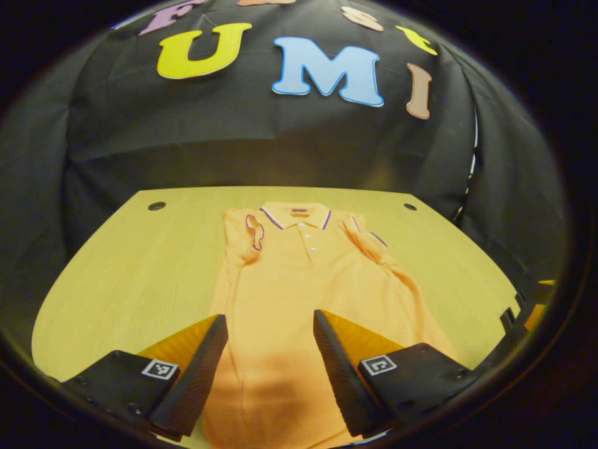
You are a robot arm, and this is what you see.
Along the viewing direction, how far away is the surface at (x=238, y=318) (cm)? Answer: Somewhere near 23.3 cm.
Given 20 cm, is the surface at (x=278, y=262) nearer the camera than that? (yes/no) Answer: No.
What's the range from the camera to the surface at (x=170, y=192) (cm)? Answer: 57.8 cm, roughly.
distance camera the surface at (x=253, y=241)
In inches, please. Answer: 14.2 in or so.
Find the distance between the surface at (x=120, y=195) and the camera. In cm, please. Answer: Somewhere near 56.0 cm.
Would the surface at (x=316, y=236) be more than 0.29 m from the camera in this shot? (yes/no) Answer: Yes.
